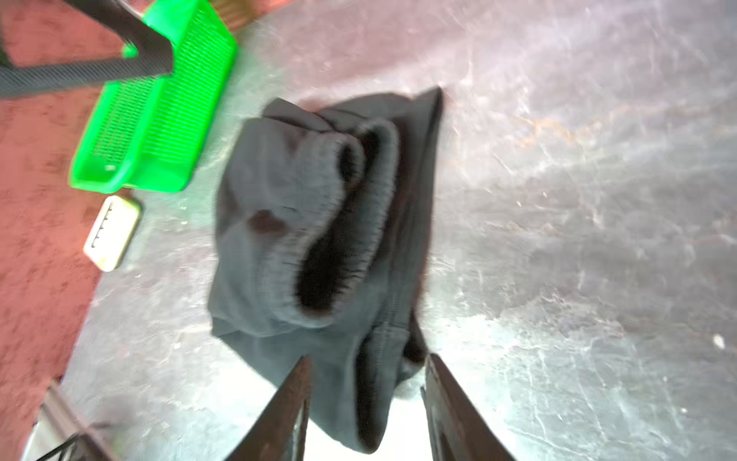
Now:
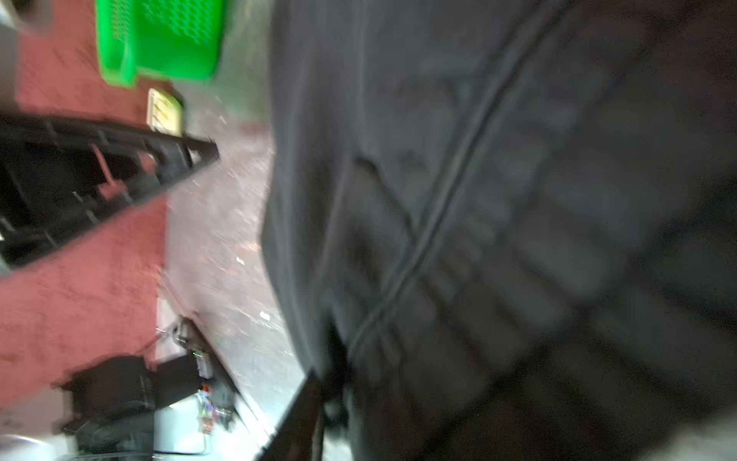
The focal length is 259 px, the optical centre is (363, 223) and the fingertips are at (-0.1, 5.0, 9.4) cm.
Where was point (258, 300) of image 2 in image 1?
[193, 381]
